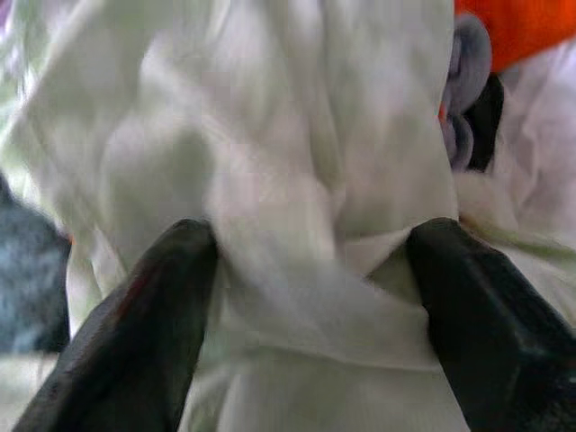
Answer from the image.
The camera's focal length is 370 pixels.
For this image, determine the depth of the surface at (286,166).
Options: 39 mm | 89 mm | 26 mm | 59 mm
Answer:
89 mm
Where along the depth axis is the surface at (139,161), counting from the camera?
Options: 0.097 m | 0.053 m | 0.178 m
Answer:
0.097 m
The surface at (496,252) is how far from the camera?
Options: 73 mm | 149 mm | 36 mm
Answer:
73 mm
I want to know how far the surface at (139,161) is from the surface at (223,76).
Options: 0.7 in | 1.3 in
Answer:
1.3 in
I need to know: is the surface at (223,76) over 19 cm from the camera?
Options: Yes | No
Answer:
No
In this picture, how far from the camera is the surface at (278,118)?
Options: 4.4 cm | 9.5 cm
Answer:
9.5 cm
